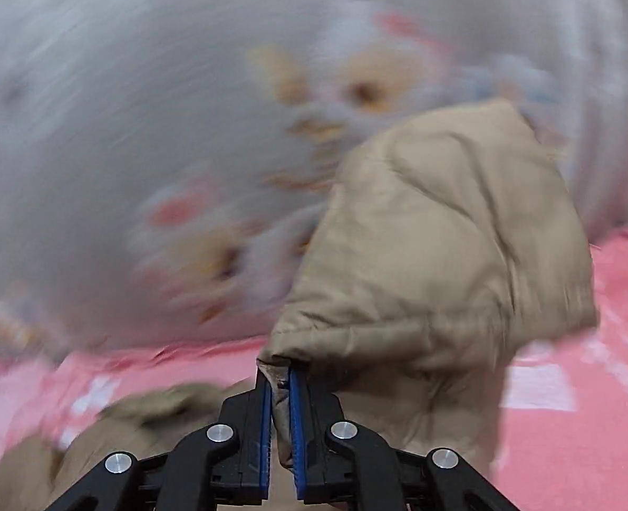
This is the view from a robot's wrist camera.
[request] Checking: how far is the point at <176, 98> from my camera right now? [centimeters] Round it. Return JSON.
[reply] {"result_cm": 33}
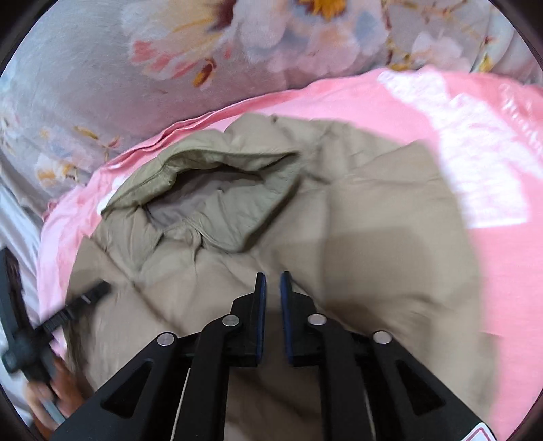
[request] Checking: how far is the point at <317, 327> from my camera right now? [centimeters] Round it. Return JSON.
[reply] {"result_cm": 7}
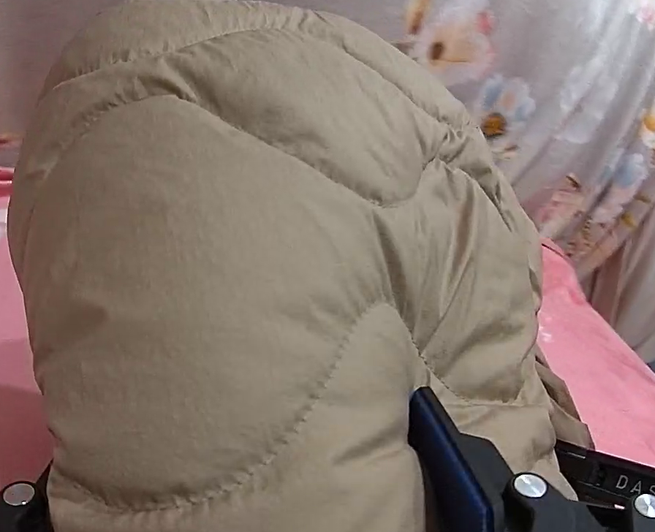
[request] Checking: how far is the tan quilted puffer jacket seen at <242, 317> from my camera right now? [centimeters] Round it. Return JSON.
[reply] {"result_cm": 7}
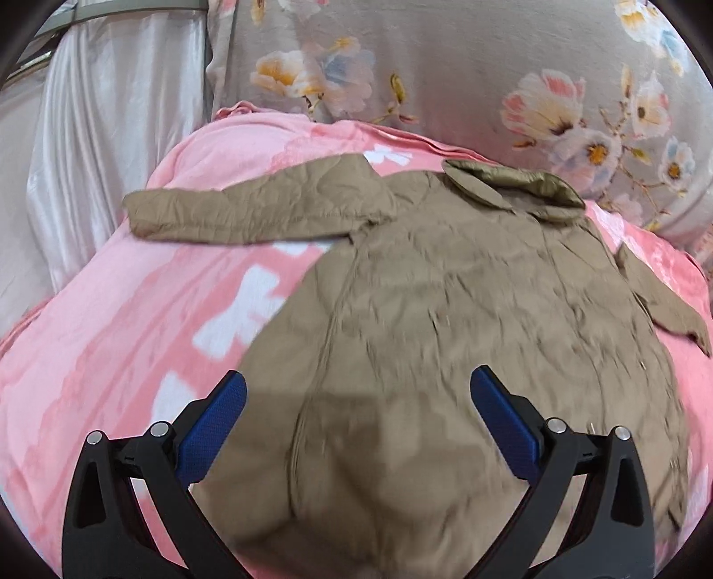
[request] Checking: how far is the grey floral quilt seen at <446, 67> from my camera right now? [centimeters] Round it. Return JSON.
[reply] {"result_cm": 38}
